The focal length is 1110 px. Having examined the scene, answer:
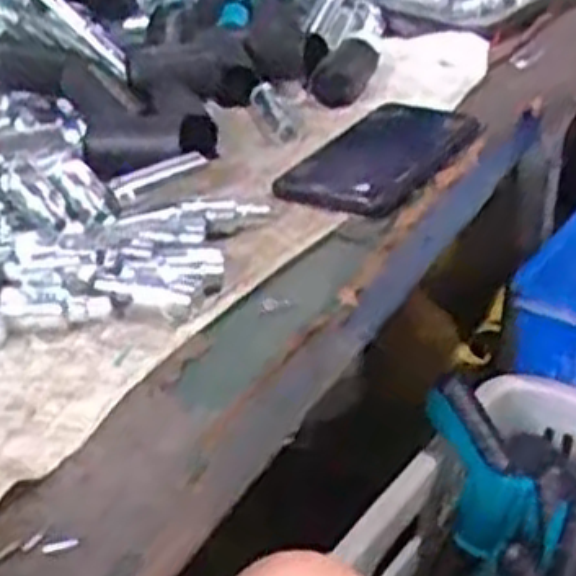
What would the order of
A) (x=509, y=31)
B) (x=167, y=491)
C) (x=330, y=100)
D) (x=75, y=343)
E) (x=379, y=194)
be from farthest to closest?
(x=509, y=31) → (x=330, y=100) → (x=379, y=194) → (x=75, y=343) → (x=167, y=491)

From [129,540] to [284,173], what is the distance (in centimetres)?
35.0

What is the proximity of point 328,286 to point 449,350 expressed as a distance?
1.775ft

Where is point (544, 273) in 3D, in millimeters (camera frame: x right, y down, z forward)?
(287, -17, 1230)

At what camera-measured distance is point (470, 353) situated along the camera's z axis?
1.09 meters

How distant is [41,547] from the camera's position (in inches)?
16.25

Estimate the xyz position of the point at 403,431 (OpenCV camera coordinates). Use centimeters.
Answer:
(11.6, 14.3, 109.9)

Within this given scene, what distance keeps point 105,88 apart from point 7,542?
402 millimetres

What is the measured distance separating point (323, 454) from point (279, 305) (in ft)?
1.84

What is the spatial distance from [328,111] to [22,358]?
1.164 feet

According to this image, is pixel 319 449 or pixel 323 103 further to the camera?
pixel 319 449

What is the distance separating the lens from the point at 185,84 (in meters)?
0.78

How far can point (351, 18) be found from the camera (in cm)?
95.1

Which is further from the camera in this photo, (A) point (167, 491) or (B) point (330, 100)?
(B) point (330, 100)

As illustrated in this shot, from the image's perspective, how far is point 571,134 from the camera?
1.15m

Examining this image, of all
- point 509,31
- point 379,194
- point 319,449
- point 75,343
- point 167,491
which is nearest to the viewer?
point 167,491

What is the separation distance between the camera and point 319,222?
65.4 cm

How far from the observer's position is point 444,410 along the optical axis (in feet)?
2.80

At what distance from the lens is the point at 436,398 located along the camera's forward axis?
860mm

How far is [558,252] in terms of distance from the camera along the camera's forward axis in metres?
1.24

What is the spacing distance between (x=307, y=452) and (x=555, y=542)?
405 millimetres

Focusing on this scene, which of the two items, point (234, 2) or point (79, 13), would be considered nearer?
point (79, 13)

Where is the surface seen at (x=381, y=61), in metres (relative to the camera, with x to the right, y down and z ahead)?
(0.076, -0.185, 0.908)
